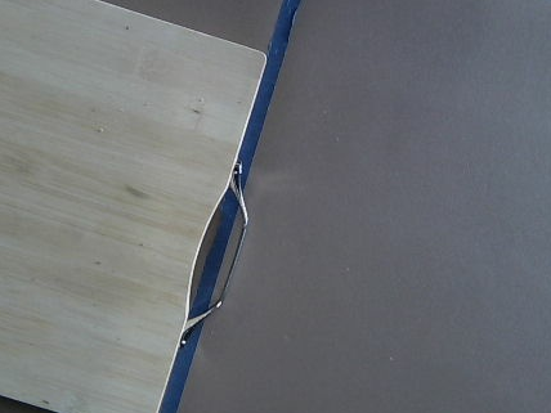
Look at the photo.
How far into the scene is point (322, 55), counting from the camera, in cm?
Around 36 cm

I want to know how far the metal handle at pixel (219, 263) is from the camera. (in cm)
Around 37 cm

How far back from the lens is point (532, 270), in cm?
Around 39 cm

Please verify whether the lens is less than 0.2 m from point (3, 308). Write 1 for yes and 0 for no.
0

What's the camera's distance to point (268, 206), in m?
Around 0.37 m

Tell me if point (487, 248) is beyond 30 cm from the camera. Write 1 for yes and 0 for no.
1

